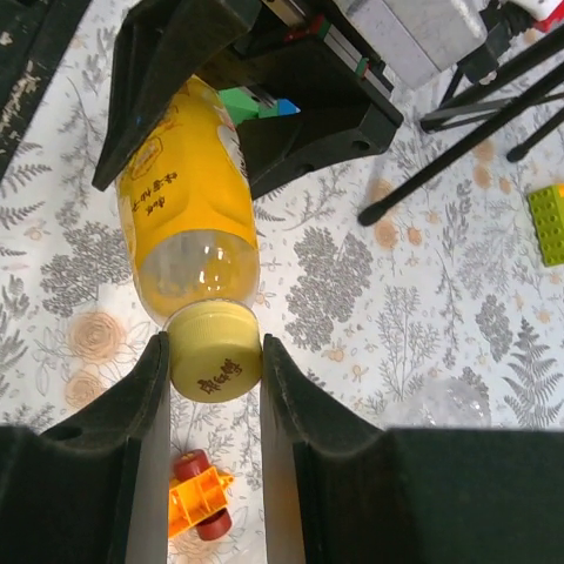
The gripper needs to line up with the orange toy car; what side-to-side move does that take? (Unit: mm)
Left 20 mm.
The bottle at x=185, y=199, left of the hand or right of it?
Left.
How far should you strafe to line up with the yellow cap? (Unit: mm)
Left 2 mm.
What depth does the camera see the yellow cap at? (Unit: mm)
Around 133 mm.
How far ahead of the fingertips is the orange toy car, measured along the gripper's pointing direction? (Unit: mm)
Around 19 mm.
